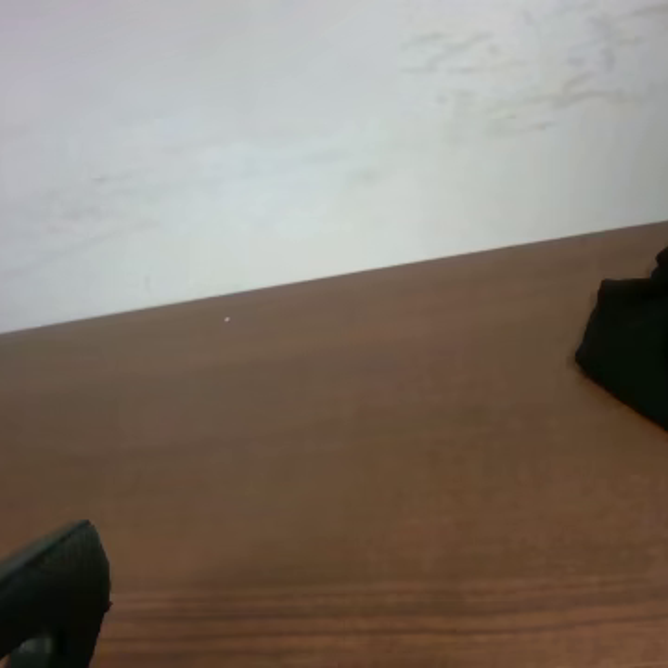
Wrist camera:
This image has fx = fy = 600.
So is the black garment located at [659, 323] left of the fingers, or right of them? right
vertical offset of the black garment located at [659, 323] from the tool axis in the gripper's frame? 8.0 cm down
